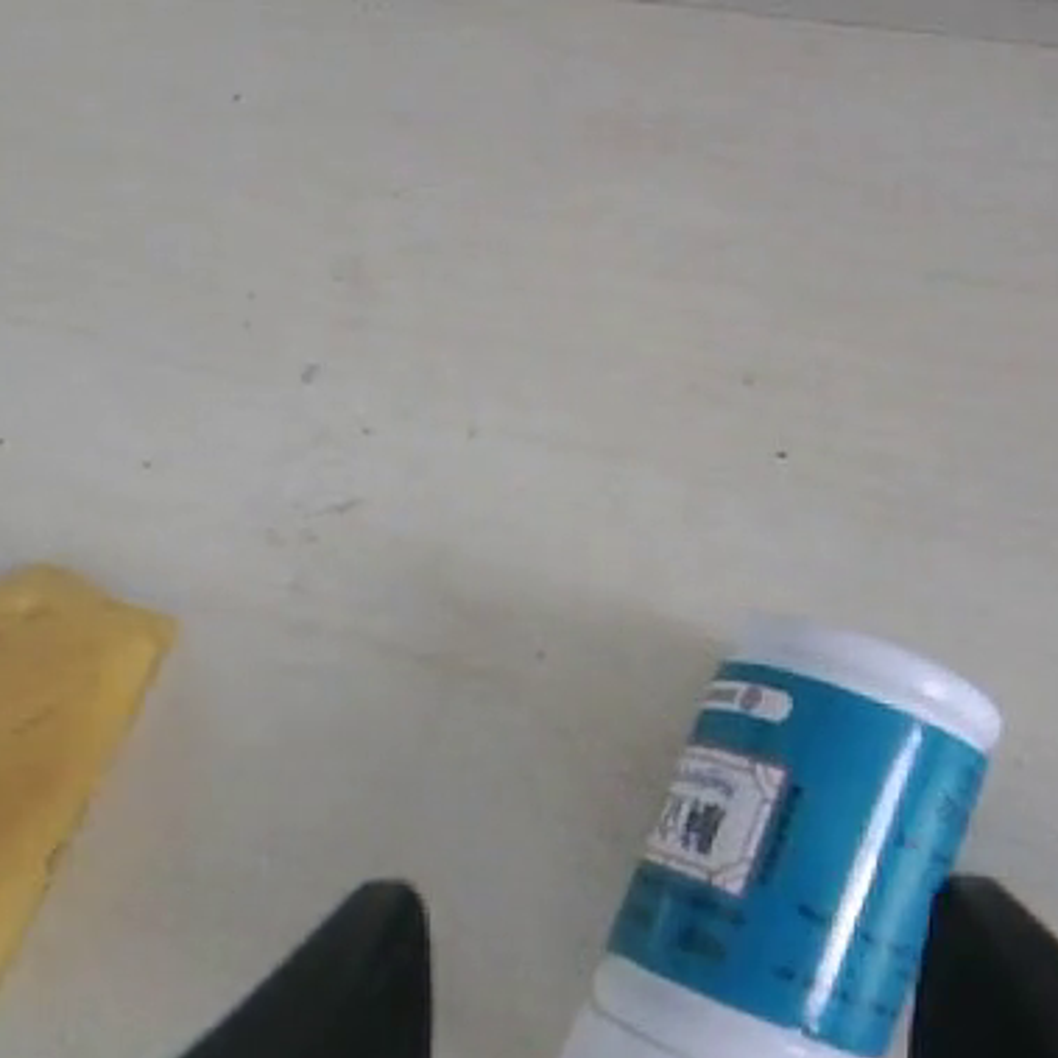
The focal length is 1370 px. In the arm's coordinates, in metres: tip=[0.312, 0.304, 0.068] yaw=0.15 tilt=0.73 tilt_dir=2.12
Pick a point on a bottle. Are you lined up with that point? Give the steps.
Bottle: pixel (808, 869)
Where the gripper would land if lowered straight down: (760, 985)
Gap right in the picture ≈ 0.006 m
Gap up in the picture ≈ 0.012 m
Picture right, in the arm's axes = (cos(yaw), sin(yaw)) = (cos(0.15), sin(0.15)) = (0.989, 0.149)
Picture up, in the arm's axes = (-sin(yaw), cos(yaw)) = (-0.149, 0.989)
Move = gap right · picture right + gap up · picture up = 0.006 · (0.989, 0.149) + 0.012 · (-0.149, 0.989) = (0.004, 0.013) m
Goal = tip + move = (0.312, 0.304) + (0.004, 0.013) = (0.316, 0.317) m
Length of the move = √(0.004² + 0.013²) = 0.014 m
Lined up (within 0.02 m)? 0.014 < 0.02, so yes
